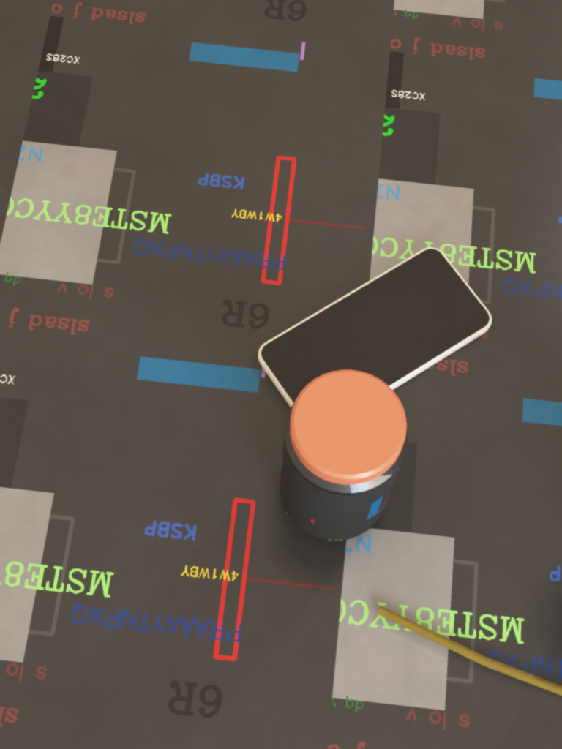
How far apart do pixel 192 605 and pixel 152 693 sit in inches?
2.41

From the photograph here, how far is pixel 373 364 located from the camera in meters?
0.87

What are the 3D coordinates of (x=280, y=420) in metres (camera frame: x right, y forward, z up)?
(0.000, 0.860, -0.032)

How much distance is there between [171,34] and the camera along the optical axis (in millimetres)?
980

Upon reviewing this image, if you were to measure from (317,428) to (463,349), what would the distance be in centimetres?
20.9

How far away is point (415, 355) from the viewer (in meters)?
0.87

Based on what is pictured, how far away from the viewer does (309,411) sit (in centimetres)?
71.7

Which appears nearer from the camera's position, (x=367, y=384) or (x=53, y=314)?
(x=367, y=384)

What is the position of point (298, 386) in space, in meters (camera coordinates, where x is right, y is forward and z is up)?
(0.013, 0.861, -0.008)

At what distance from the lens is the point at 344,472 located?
2.308ft

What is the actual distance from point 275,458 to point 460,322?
166 mm

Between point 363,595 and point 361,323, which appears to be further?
point 361,323

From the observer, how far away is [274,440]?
854 mm

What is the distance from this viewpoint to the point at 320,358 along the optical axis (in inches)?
34.24

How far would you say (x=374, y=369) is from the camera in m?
0.87

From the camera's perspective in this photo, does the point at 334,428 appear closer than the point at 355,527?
Yes

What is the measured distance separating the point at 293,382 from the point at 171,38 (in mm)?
312
